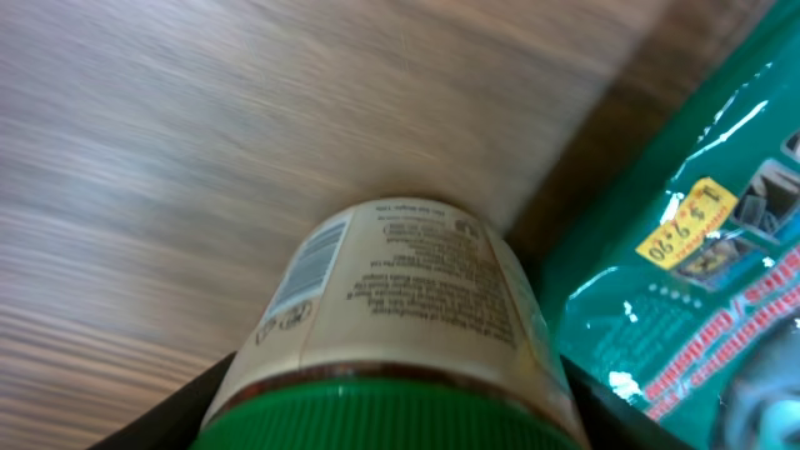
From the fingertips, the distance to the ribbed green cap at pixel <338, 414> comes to 4.4 centimeters.
